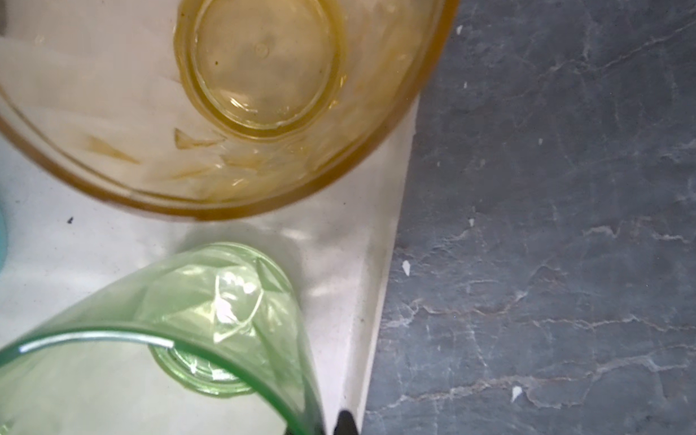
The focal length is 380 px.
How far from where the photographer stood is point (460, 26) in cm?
15.0

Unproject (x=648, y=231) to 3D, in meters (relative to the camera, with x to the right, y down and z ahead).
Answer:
(0.131, 0.005, 0.175)

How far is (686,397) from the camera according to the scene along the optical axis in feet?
0.64

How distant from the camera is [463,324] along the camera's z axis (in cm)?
17.6

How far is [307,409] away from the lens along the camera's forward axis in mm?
82

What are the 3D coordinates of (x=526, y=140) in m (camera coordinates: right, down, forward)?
(0.073, -0.030, 0.162)

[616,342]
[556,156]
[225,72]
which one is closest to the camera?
[225,72]

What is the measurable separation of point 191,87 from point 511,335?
16.9 centimetres

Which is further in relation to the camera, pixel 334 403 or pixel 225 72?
pixel 334 403

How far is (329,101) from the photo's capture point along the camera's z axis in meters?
0.15

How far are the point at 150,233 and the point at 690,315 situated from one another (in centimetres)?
24.2

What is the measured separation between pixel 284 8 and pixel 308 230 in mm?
80

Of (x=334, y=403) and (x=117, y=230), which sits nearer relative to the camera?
(x=117, y=230)

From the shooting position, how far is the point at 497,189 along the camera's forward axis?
0.17m

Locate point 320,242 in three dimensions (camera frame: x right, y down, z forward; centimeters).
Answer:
(-1.2, 1.0, 15.7)

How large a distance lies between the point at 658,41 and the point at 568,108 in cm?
4.2

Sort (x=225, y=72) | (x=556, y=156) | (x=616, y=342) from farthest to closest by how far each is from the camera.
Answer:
(x=616, y=342), (x=556, y=156), (x=225, y=72)

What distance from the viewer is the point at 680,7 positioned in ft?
0.52

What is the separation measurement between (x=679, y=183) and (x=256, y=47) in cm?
18.5

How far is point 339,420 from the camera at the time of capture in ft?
0.29

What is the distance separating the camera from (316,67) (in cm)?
14.4

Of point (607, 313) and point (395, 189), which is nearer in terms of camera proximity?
point (395, 189)

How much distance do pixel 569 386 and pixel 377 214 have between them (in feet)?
0.41
